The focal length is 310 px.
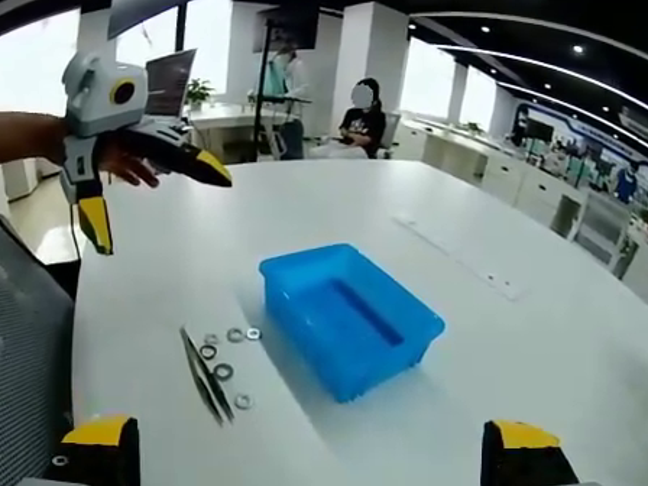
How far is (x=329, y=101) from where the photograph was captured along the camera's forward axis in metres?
4.40

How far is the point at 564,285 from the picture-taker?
490mm

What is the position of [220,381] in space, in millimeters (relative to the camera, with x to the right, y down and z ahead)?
(-91, 119, 238)

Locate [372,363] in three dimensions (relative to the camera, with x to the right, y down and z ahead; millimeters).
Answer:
(37, 89, 214)

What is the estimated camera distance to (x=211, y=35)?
3.10 meters

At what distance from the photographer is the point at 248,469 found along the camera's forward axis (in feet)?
0.56

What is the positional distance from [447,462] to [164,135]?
399mm

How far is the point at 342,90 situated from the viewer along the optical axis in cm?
422.5

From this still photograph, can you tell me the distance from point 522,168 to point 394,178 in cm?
191.0

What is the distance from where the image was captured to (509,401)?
0.24 metres

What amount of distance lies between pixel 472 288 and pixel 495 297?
4.2cm

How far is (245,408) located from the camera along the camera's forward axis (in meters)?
0.22

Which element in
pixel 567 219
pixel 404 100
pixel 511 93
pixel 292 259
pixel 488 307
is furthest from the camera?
pixel 511 93

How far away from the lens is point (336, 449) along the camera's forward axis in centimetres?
19.6

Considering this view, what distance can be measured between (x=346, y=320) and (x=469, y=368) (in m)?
0.15

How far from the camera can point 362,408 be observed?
0.23 m

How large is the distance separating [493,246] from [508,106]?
659.9 centimetres

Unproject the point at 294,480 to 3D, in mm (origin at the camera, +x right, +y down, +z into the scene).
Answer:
(-20, 167, 168)

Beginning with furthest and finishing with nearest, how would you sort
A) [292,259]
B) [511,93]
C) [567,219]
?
[511,93] > [567,219] > [292,259]

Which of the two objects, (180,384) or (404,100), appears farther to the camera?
(404,100)

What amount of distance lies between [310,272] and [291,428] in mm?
189

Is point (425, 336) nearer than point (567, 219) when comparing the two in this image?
Yes
